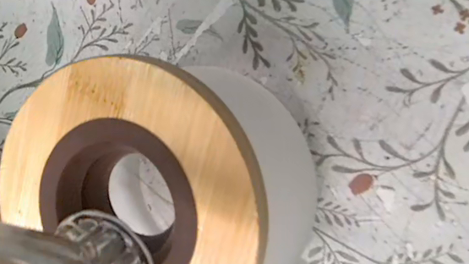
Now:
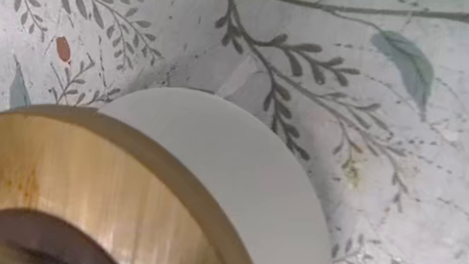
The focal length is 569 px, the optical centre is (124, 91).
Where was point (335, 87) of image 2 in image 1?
[288, 12]
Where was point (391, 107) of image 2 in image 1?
[326, 24]
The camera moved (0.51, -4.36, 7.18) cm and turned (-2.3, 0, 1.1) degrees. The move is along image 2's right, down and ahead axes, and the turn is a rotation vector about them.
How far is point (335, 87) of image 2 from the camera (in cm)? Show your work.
Match in image 1: (288, 12)
Lens distortion: small, but non-square pixels can throw off triangulation
Estimated depth: about 18.2 cm
